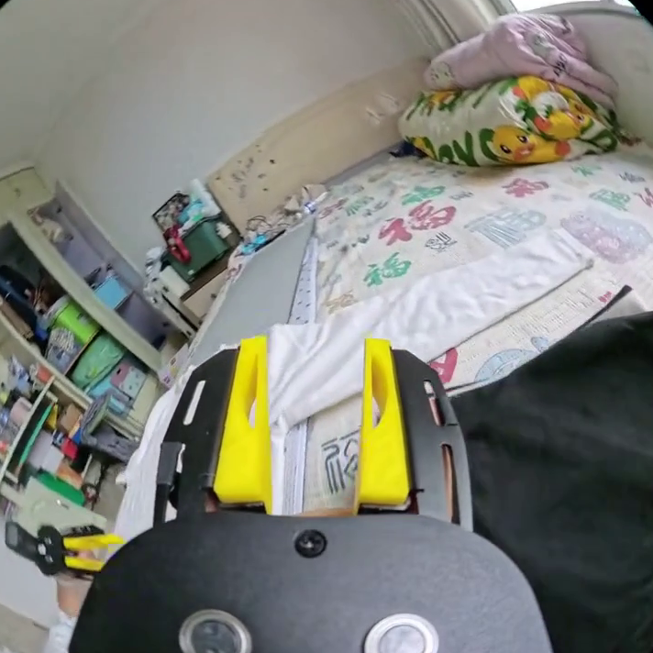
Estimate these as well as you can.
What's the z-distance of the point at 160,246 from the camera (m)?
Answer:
Roughly 2.475m from the viewpoint.
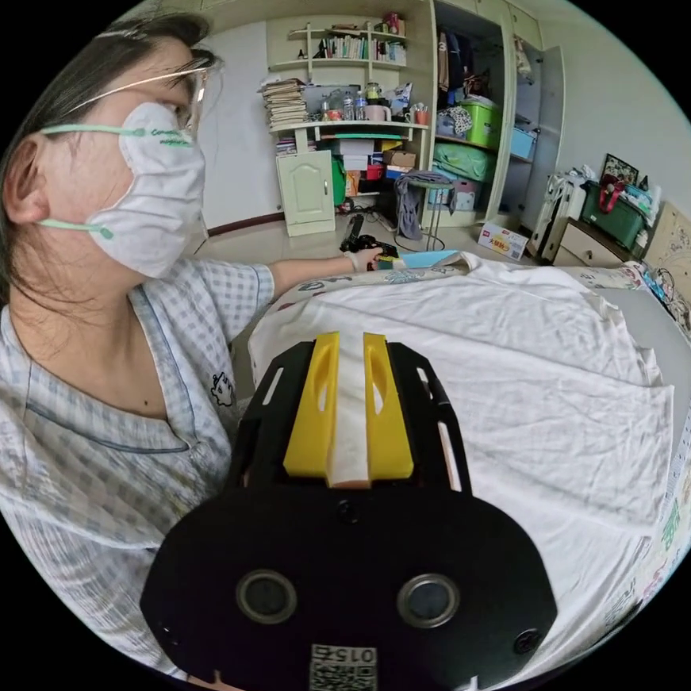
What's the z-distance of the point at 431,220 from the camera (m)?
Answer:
Roughly 1.975m from the viewpoint.
